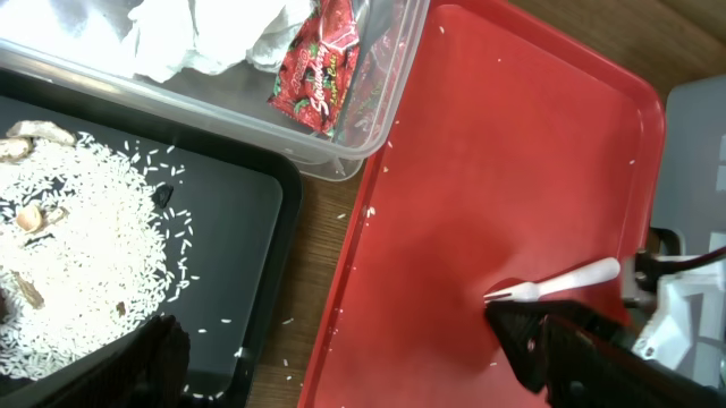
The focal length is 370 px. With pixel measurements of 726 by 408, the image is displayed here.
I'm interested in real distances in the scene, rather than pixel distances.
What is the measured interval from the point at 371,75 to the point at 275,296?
16.4 cm

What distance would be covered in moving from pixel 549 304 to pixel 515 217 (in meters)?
0.101

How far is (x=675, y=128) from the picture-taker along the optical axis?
1.273ft

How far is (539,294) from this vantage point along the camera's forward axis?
13.06 inches

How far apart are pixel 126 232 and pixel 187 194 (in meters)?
0.046

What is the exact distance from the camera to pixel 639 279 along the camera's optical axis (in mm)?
247

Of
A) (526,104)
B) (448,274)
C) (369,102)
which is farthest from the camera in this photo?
(526,104)

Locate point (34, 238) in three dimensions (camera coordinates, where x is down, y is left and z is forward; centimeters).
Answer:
(2.1, 20.6, 22.7)

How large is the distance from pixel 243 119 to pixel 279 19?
0.326ft

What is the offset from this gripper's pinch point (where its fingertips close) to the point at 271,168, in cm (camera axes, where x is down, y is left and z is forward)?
(-6.0, 6.5, 16.8)

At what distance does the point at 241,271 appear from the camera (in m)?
0.266

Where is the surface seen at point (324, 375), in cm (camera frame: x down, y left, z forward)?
(13.0, 3.0, 28.0)

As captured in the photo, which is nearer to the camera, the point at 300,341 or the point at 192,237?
the point at 192,237

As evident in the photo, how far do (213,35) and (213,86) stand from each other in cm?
3.6

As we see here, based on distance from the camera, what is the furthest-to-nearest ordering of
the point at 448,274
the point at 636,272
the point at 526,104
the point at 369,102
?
the point at 526,104 > the point at 448,274 > the point at 636,272 > the point at 369,102

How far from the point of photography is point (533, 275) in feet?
1.121

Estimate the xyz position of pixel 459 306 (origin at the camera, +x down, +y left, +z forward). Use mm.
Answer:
(87, -82, 317)

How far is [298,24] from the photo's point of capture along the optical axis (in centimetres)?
25.5

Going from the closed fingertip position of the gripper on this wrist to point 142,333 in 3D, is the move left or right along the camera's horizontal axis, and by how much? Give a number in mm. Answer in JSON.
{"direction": "left", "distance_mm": 48}

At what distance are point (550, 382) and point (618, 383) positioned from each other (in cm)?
2.6

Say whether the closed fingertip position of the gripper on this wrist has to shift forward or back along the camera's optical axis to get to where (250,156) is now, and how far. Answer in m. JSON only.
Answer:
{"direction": "forward", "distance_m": 0.160}

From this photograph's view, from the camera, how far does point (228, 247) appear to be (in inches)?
10.39

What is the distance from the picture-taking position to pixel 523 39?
0.347m

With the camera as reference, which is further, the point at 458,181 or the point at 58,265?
the point at 458,181

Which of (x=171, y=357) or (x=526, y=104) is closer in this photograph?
(x=171, y=357)

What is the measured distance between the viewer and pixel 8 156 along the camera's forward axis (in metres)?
0.224

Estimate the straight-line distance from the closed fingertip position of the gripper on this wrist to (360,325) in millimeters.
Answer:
204
